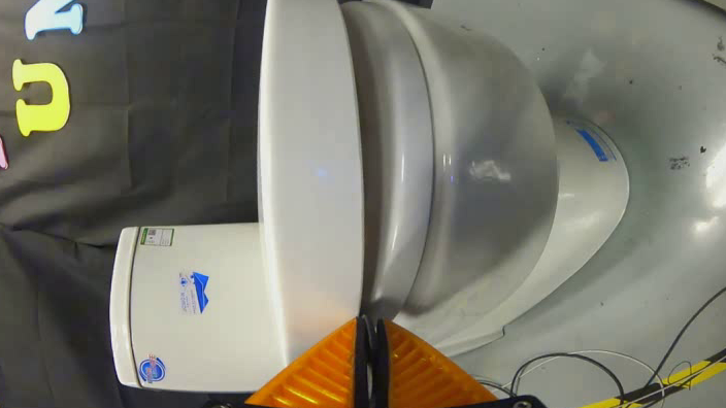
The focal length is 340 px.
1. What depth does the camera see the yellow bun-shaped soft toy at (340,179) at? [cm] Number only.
No yellow bun-shaped soft toy visible
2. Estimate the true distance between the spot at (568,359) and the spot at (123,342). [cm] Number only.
69
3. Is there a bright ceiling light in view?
No
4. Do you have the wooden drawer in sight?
No
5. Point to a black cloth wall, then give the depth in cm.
(171,55), 78 cm
